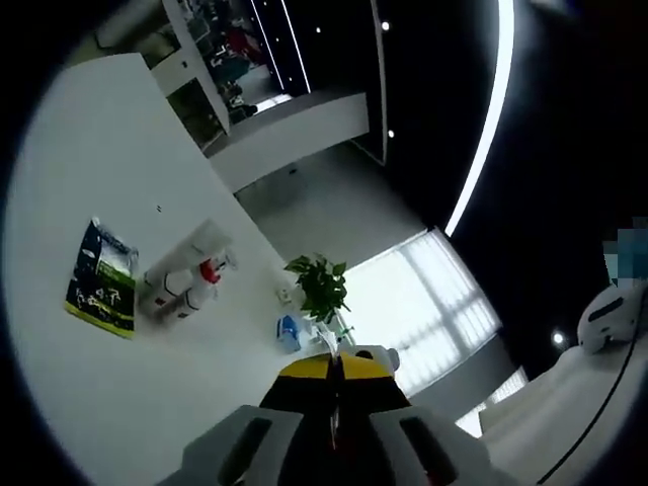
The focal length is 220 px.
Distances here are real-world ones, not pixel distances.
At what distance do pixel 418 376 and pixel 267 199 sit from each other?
3.311 metres

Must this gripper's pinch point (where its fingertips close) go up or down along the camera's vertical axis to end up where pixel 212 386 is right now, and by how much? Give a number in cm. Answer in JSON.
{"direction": "down", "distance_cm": 18.2}

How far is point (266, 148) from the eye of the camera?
238.2cm

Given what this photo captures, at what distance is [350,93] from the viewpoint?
2237 millimetres

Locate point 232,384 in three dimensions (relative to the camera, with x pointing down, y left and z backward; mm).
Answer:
(261, 208, -347)

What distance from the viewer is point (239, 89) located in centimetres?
323.3

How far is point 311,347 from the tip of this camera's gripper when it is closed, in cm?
110.9

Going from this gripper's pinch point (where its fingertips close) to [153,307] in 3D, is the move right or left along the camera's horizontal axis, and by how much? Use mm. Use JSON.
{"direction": "left", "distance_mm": 258}

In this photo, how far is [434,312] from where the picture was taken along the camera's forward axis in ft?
7.651

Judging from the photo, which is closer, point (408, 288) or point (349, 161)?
point (408, 288)

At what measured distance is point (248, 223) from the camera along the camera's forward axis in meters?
1.150

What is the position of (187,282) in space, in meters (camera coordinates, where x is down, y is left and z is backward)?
(0.035, 0.197, -0.239)

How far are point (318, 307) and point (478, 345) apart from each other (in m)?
2.315

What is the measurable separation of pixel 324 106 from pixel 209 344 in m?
2.785

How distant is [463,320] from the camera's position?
2.230 metres

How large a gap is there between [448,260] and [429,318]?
2.713 ft

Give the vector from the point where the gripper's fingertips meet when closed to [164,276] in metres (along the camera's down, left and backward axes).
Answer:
(-0.024, 0.224, -0.096)

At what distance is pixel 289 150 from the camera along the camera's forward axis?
254.3 centimetres

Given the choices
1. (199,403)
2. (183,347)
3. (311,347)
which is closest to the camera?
(199,403)

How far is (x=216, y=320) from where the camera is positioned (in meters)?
0.425

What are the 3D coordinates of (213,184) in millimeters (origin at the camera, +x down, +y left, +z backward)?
(-315, 526, -790)

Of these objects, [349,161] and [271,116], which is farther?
[349,161]

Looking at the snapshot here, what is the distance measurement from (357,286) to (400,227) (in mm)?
1009

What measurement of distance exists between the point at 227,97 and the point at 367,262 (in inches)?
124.57

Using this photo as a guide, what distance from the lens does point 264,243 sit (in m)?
1.327

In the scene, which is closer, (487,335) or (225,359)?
(225,359)

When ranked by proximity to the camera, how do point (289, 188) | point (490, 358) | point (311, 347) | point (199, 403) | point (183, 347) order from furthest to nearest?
point (289, 188) → point (490, 358) → point (311, 347) → point (183, 347) → point (199, 403)
